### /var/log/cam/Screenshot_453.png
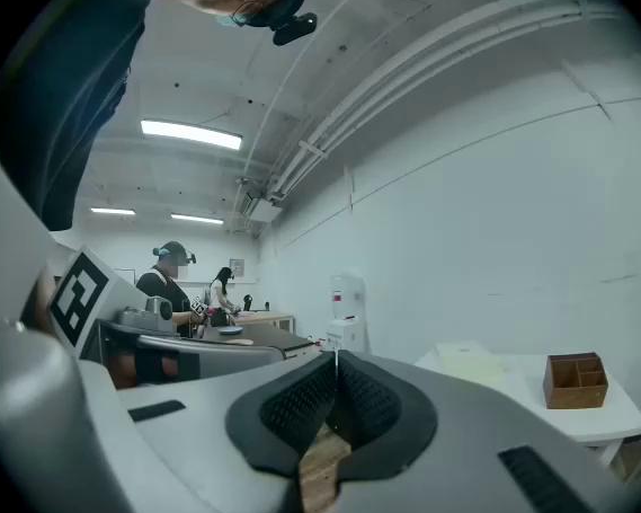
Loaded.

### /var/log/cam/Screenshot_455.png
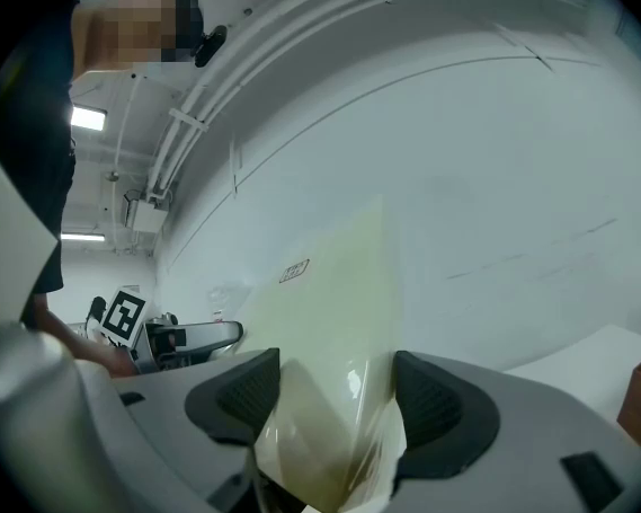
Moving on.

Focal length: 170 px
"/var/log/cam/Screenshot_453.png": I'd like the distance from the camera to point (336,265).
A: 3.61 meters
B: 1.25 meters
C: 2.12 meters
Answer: C: 2.12 meters
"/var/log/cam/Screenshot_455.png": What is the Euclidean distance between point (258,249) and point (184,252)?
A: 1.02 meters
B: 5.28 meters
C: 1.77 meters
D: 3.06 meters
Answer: C: 1.77 meters
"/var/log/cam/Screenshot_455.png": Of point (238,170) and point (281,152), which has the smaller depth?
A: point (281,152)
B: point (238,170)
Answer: A: point (281,152)
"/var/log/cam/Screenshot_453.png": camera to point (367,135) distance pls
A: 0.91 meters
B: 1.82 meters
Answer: B: 1.82 meters
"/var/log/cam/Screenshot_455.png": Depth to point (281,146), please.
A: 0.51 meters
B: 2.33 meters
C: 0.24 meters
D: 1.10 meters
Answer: D: 1.10 meters
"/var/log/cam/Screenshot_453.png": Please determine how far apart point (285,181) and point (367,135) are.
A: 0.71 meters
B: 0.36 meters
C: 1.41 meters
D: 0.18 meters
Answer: C: 1.41 meters
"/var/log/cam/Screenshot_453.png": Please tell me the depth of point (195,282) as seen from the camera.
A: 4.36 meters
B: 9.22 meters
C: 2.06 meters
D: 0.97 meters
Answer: A: 4.36 meters
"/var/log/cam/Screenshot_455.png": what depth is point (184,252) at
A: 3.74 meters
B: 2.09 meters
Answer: B: 2.09 meters
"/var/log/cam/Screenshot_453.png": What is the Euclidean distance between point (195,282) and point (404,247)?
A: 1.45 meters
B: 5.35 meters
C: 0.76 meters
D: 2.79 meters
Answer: B: 5.35 meters
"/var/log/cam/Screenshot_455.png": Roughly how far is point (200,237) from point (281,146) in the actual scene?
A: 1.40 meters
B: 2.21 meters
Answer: A: 1.40 meters
